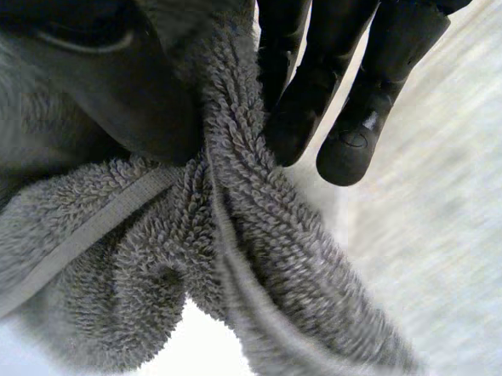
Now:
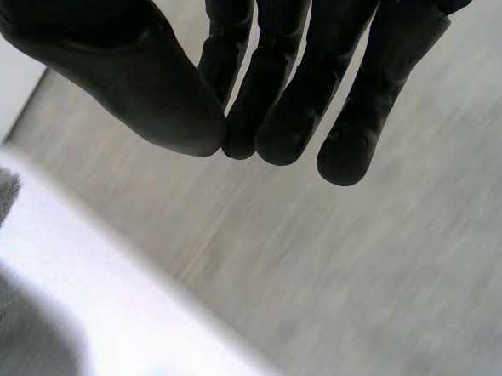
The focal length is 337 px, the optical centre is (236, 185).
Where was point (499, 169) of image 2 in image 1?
out of view
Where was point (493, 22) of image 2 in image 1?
out of view
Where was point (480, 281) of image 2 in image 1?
out of view
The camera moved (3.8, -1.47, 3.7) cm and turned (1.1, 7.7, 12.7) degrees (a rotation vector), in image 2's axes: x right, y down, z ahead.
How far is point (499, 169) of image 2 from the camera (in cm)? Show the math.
Same point in image 1: out of view, so can't triangulate
Estimated depth: about 50.3 cm
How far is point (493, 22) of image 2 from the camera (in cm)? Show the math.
Same point in image 1: out of view, so can't triangulate
Estimated depth: about 53.3 cm
